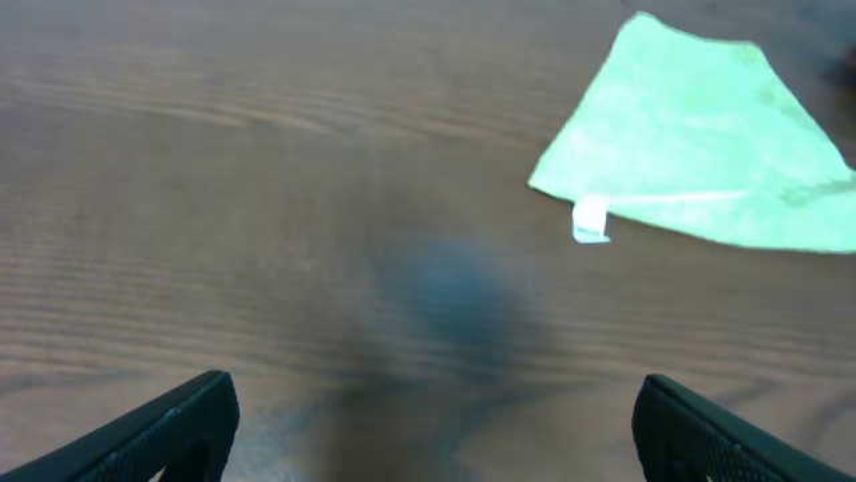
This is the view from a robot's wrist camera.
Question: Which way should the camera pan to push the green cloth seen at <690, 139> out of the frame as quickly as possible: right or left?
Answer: left

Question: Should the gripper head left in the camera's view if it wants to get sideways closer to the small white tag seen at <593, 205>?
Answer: no

